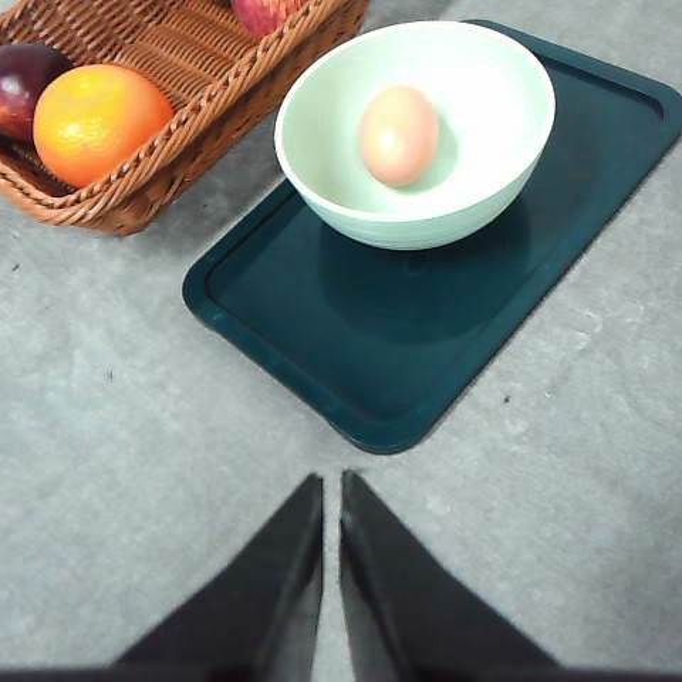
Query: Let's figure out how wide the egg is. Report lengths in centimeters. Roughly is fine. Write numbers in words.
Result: Four centimetres.
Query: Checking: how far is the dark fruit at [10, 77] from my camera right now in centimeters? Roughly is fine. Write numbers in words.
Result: Thirty-eight centimetres.
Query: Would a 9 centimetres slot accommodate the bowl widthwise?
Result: Nope.
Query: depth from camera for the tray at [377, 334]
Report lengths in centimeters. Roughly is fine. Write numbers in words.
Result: Thirty-two centimetres.
